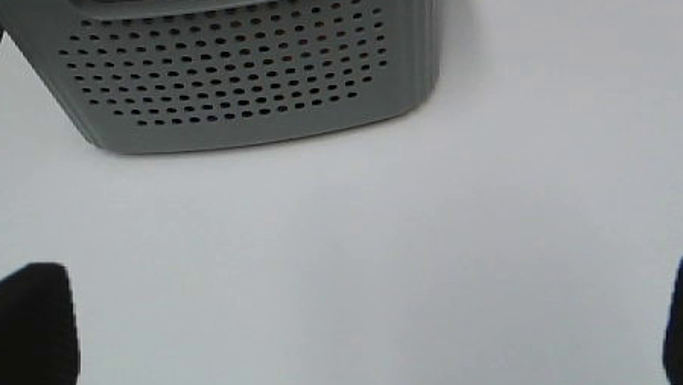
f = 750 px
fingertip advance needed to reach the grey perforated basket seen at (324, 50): 11 in.
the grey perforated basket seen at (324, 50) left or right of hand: Left.
